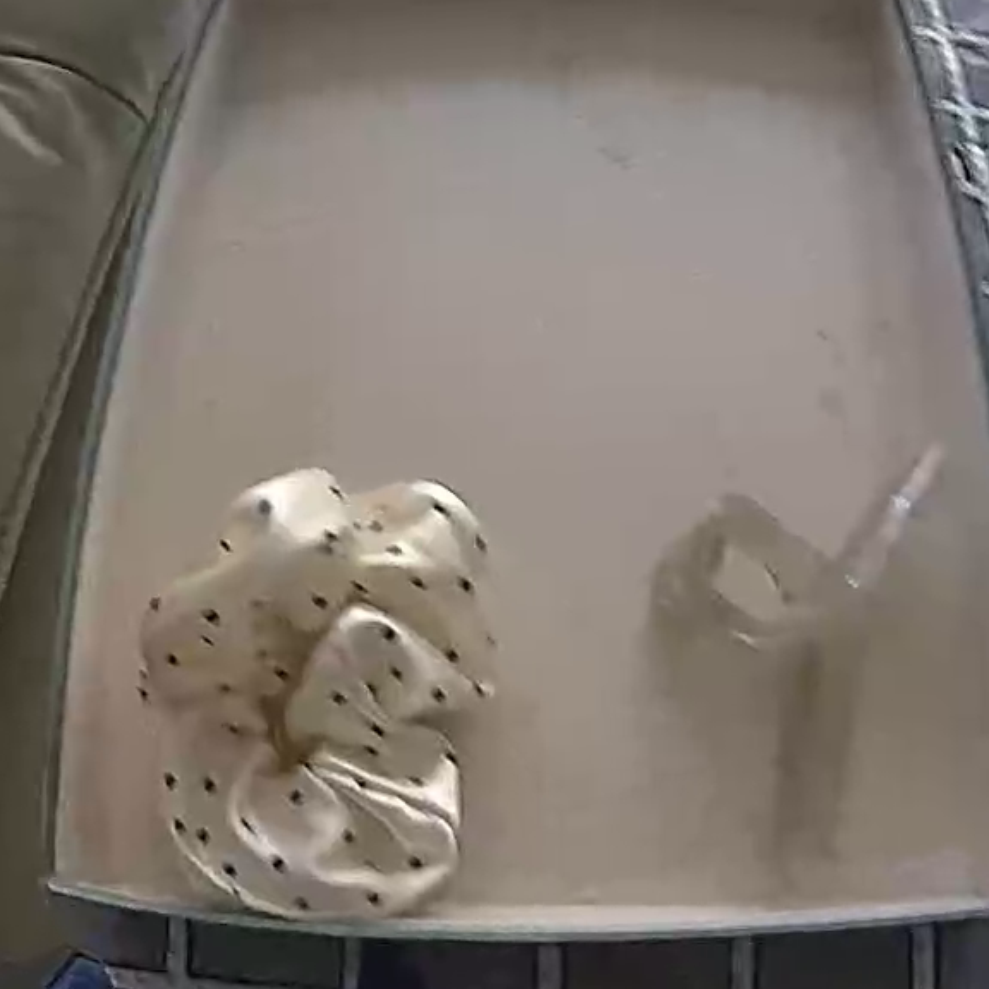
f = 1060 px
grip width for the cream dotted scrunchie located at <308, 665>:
71 mm
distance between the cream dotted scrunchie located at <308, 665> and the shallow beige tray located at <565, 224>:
147 mm
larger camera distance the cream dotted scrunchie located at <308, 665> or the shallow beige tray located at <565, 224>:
the shallow beige tray
